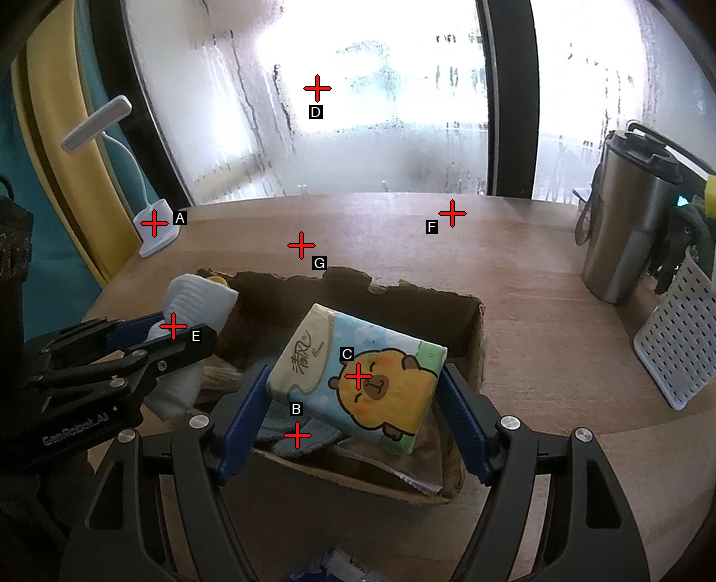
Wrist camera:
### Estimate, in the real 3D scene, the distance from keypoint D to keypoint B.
488 millimeters.

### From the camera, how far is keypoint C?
102 millimeters.

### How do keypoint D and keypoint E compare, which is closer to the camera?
Keypoint E.

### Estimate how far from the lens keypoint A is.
451 millimeters.

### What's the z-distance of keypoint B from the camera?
148 millimeters.

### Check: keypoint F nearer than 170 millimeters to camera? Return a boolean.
False

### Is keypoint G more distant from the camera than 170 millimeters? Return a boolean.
True

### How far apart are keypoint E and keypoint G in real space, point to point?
248 millimeters.

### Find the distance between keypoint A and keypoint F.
561 millimeters.

